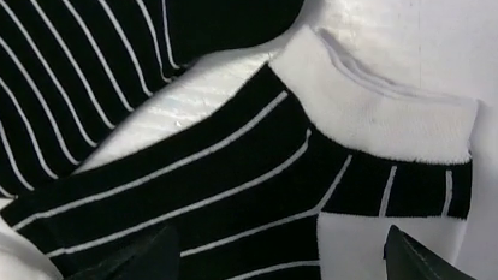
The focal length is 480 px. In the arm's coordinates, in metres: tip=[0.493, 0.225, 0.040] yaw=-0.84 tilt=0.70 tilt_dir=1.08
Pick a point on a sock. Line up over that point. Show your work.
Sock: pixel (307, 144)
Going straight down, the gripper lands at: (293, 226)
Offset right in the image ≈ 0.006 m
Offset up in the image ≈ 0.029 m
Image right, in the arm's axes = (cos(yaw), sin(yaw)) = (cos(-0.84), sin(-0.84)) = (0.667, -0.745)
Image up, in the arm's axes = (-sin(yaw), cos(yaw)) = (0.745, 0.667)
Move = offset right * image right + offset up * image up = 0.006 * (0.667, -0.745) + 0.029 * (0.745, 0.667) = (0.026, 0.015) m
Goal = tip + move = (0.493, 0.225) + (0.026, 0.015) = (0.519, 0.240) m
Length of the move = sqrt(0.026^2 + 0.015^2) = 0.030 m
Lined up to begin with (within 0.02 m)? 0.030 >= 0.02, so no
